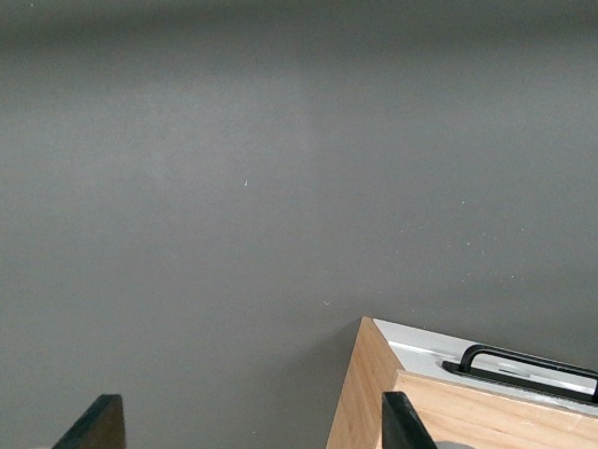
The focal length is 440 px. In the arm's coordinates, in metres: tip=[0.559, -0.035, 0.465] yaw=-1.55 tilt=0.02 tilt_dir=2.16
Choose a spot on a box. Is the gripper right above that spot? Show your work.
Box: pixel (485, 434)
Spot straight below the gripper: (282, 265)
Offset right in the image ≈ 0.204 m
Offset up in the image ≈ -0.147 m
Image right, in the arm's axes = (cos(yaw), sin(yaw)) = (cos(-1.55), sin(-1.55)) = (0.021, -1.000)
Image up, in the arm's axes = (-sin(yaw), cos(yaw)) = (1.000, 0.021)
Move = offset right * image right + offset up * image up = 0.204 * (0.021, -1.000) + (-0.147) * (1.000, 0.021) = (-0.143, -0.207) m
New position = tip + move = (0.559, -0.035) + (-0.143, -0.207) = (0.416, -0.242) m
Length of the move = sqrt((-0.143)^2 + (-0.207)^2) = 0.252 m
Lined up (within 0.02 m)? 0.252 >= 0.02, so no
